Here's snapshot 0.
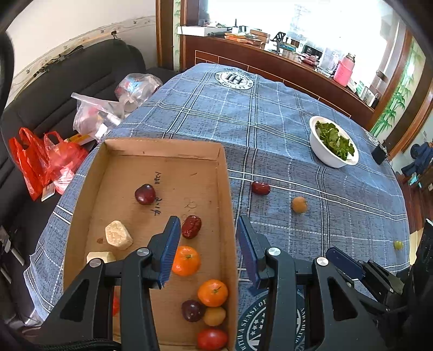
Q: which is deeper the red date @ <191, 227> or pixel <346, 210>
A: pixel <346, 210>
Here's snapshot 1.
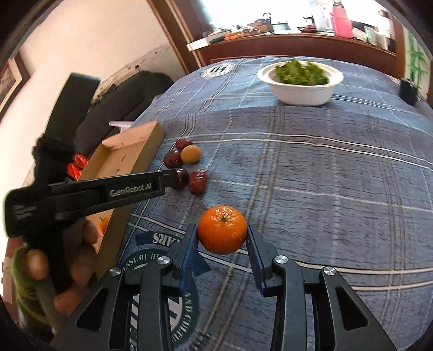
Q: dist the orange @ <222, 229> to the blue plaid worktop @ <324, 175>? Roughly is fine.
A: around 12 cm
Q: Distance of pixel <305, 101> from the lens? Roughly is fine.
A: around 21 cm
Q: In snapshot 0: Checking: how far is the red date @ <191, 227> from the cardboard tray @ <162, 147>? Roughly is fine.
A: around 14 cm
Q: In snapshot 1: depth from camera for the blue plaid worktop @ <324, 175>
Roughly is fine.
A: around 15 cm
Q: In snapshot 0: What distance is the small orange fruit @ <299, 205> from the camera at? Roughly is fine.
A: around 23 cm
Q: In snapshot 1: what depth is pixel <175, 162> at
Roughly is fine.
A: around 22 cm
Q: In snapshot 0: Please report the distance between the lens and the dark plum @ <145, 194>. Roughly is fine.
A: around 21 cm
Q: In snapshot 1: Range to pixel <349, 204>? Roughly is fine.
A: around 12 cm
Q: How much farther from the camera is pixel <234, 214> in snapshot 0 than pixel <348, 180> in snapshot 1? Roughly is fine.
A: 10 cm
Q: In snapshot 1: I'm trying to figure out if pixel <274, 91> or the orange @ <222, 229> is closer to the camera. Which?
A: the orange @ <222, 229>
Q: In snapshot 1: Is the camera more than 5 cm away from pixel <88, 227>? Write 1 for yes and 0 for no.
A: 1
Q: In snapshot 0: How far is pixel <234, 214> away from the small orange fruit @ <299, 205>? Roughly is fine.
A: around 10 cm
